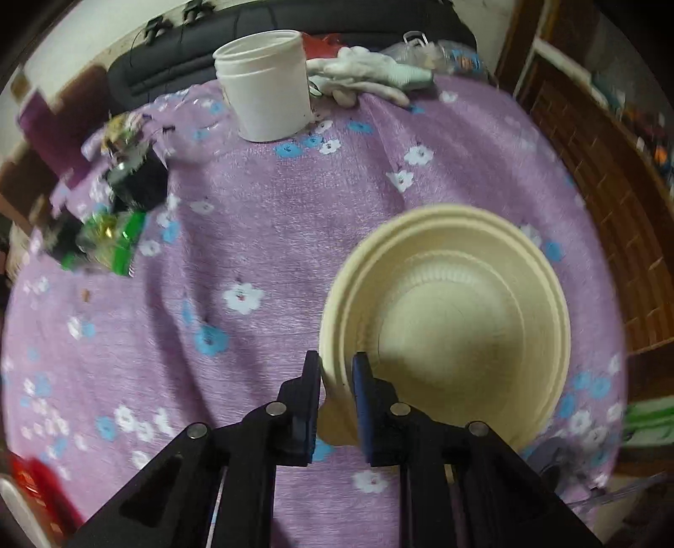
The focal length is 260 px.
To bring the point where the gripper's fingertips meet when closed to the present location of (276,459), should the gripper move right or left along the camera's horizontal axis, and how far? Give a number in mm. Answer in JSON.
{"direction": "left", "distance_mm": 18}

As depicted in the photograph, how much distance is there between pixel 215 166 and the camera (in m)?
0.220

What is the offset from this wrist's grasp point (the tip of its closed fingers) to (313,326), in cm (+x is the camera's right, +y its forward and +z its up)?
(-1.3, 3.4, 1.4)

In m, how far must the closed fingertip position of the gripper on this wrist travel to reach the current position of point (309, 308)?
0.048

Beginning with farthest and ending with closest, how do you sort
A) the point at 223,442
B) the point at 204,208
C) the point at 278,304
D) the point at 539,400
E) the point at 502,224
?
the point at 204,208 → the point at 278,304 → the point at 502,224 → the point at 539,400 → the point at 223,442

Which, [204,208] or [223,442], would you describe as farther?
[204,208]

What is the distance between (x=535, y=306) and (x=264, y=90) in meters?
0.267

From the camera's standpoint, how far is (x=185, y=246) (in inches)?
6.75

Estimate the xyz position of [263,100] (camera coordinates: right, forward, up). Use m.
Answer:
(-0.063, 0.183, 0.172)

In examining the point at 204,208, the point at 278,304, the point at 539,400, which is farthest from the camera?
the point at 204,208

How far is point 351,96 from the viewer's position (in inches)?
9.38

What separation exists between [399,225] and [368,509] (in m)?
0.177

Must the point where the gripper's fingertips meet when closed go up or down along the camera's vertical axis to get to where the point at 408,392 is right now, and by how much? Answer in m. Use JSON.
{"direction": "down", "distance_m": 0.024}

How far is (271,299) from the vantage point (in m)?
0.170

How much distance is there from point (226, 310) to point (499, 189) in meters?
0.249

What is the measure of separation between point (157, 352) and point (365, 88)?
33.7 centimetres

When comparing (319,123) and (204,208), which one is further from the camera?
(319,123)

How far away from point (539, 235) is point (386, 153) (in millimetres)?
160

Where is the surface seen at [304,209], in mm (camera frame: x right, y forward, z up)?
(-22, 195, 63)

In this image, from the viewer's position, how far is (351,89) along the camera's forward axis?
23.8 centimetres

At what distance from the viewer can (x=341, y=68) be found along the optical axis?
220mm

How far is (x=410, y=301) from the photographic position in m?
0.149

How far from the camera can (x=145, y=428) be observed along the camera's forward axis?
13.9 centimetres

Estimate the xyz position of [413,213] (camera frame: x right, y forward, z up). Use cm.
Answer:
(4.3, 13.0, 4.1)

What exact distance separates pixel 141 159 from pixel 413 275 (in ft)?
0.829

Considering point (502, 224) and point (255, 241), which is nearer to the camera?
point (502, 224)

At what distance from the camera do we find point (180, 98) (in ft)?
0.906
